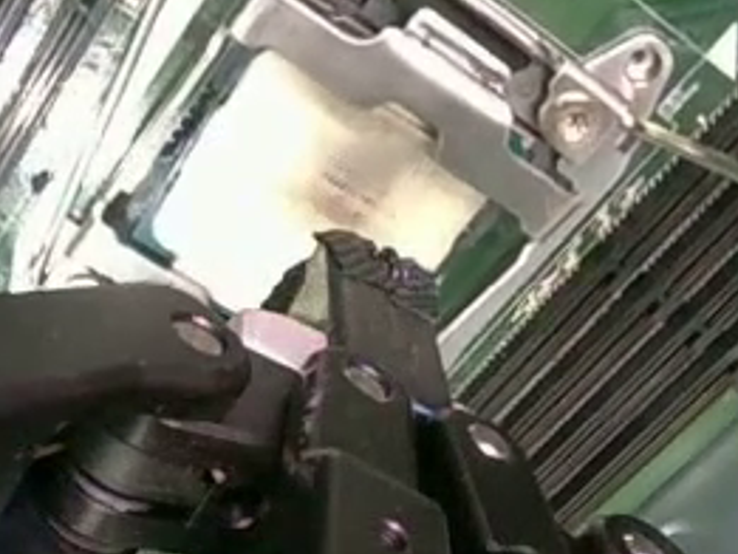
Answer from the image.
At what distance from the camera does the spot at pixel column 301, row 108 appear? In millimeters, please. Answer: 170
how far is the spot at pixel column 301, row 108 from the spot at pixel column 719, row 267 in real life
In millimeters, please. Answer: 79
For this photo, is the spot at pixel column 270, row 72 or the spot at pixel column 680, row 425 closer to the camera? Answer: spot at pixel column 270, row 72
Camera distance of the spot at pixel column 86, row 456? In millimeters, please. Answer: 102
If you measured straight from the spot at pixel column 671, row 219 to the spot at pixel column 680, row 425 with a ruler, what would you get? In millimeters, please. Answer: 44
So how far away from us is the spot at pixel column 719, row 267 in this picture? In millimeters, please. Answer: 198
